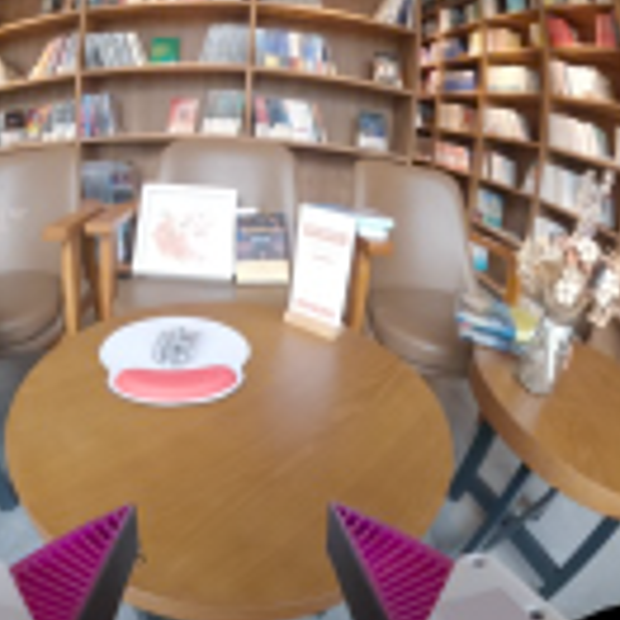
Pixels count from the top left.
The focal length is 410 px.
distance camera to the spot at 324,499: 41.2 cm
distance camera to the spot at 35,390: 47.8 cm
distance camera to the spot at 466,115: 331.0 cm
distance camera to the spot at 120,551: 10.8 cm
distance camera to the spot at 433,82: 375.6 cm
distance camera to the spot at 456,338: 108.2 cm
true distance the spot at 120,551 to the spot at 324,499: 33.6 cm
